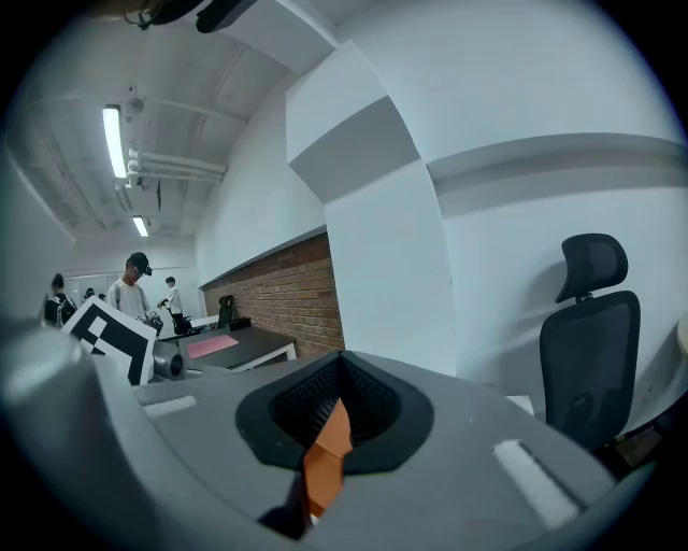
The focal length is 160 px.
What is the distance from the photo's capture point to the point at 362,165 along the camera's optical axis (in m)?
0.458

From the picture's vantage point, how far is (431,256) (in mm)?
415

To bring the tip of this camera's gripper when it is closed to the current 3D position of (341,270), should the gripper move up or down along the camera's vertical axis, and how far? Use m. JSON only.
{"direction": "up", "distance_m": 0.066}

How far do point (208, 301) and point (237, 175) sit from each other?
4137 millimetres

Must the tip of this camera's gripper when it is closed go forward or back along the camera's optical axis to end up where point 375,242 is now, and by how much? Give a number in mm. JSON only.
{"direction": "forward", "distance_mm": 408}

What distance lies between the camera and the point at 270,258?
129.1 centimetres

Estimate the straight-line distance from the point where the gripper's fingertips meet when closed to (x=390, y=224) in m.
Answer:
0.451

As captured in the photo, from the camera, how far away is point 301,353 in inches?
45.94

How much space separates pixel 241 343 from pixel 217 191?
7.414 feet

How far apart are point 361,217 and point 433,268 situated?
284 millimetres

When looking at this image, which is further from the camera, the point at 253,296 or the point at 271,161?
the point at 253,296

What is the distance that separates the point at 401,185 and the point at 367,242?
8.31 inches

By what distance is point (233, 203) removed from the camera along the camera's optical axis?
1.440m

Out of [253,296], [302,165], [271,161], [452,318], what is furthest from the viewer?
[253,296]

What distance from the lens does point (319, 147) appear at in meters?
0.439

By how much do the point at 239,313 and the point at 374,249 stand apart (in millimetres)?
2229

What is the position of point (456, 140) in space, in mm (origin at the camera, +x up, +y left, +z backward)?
(385, -325, -329)

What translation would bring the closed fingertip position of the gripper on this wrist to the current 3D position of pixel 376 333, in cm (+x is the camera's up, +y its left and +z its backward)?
(-15.5, -12.4, -43.8)

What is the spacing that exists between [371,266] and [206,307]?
570.9cm

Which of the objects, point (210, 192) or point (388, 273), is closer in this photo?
point (388, 273)

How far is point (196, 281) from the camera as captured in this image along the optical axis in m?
3.987

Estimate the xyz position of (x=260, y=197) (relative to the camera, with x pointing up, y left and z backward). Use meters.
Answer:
(0.571, 0.617, -1.064)

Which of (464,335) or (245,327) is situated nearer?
(464,335)

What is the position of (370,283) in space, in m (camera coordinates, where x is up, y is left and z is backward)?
(-0.032, -0.091, -0.542)

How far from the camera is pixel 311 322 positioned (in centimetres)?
105.6

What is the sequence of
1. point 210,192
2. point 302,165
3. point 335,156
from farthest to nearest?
point 210,192, point 302,165, point 335,156

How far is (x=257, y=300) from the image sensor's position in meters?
1.549
